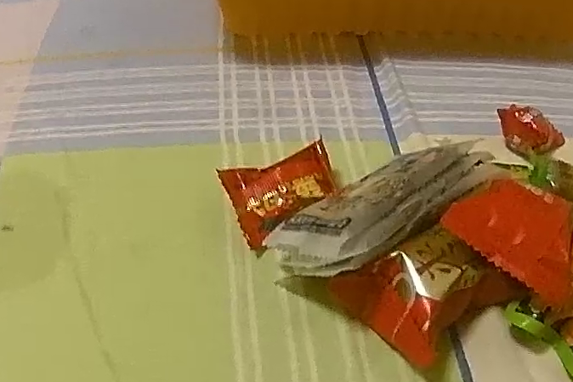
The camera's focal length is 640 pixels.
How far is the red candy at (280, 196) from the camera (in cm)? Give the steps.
True size ≈ 3.9 cm
Endpoints: (235, 210), (334, 180)
Size in the image = sqrt((334 - 235)^2 + (210 - 180)^2) = 103 px
Distance from the camera = focal length * true size / size in the image = 640 * 3.9 / 103 = 24.2 cm
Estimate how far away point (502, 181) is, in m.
0.216
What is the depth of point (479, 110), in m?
0.304
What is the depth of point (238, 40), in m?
0.317
